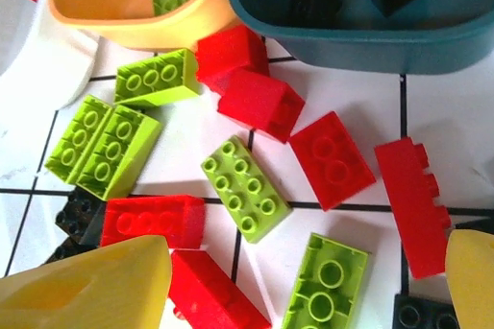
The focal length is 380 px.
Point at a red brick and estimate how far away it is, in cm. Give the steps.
Location: (413, 207)
Edge pixels: (398, 140), (439, 273)
Size in the image = sqrt((439 - 398)^2 + (273 - 140)^2) = 139 px
Actual size: about 6.2 cm
Distance from the camera = focal length * actual size / size in the image = 380 * 6.2 / 139 = 16.9 cm
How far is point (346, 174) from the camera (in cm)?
20.2
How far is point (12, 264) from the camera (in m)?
0.294
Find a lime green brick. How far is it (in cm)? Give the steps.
Location: (322, 288)
Edge pixels: (294, 286), (357, 305)
Size in the image = sqrt((357 - 294)^2 + (305 - 286)^2) = 66 px
Actual size: about 3.3 cm
Distance from the camera = focal length * actual size / size in the image = 380 * 3.3 / 66 = 19.0 cm
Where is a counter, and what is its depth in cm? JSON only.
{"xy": [471, 111], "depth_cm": 21.1}
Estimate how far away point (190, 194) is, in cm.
25.8
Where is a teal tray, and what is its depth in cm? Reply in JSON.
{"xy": [394, 53], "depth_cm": 18.8}
